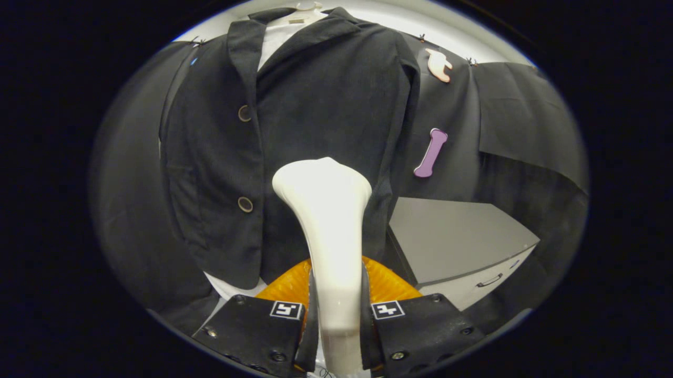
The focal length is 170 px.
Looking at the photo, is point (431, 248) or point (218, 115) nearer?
point (218, 115)

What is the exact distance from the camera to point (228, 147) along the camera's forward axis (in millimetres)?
156

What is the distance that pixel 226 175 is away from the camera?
0.516 ft

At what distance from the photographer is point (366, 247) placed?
0.733ft

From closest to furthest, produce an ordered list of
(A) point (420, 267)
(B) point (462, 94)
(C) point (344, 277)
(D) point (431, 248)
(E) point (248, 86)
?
1. (C) point (344, 277)
2. (E) point (248, 86)
3. (A) point (420, 267)
4. (D) point (431, 248)
5. (B) point (462, 94)

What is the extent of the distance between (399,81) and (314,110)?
13.4cm

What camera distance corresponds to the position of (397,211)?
35.6 cm

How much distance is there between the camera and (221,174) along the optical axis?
0.511 ft

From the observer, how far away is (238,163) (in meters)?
0.162

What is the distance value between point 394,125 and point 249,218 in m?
0.225

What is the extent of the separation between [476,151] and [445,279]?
3.113 feet

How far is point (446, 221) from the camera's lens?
1.036 ft

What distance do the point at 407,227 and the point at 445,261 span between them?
113mm

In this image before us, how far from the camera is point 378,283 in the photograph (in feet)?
0.311

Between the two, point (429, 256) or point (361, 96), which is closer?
point (361, 96)

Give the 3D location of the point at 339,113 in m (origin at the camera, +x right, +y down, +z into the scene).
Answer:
(-0.002, -0.102, 0.175)

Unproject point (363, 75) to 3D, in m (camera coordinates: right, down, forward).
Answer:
(0.027, -0.166, 0.162)
